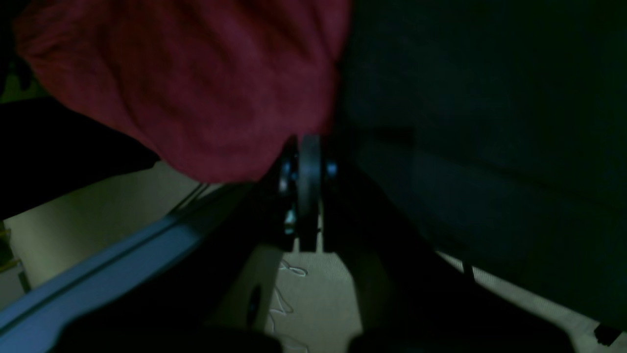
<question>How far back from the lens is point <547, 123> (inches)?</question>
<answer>It's about 4.6 in away.</answer>
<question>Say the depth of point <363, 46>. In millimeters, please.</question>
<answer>It's about 132 mm away.</answer>
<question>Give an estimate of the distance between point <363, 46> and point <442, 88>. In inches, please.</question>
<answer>1.7 in</answer>
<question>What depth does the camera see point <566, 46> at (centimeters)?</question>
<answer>I'd say 10.5 cm.</answer>
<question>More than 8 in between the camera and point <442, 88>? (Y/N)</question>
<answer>N</answer>
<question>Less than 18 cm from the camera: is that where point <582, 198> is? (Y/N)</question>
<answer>Y</answer>
